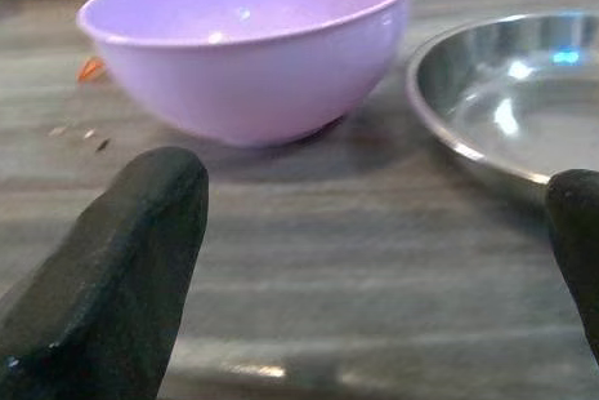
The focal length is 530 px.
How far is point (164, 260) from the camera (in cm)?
7.8
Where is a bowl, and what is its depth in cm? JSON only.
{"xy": [250, 40], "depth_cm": 16.9}
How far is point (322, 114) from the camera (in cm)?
21.1
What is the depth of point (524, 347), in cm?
14.0
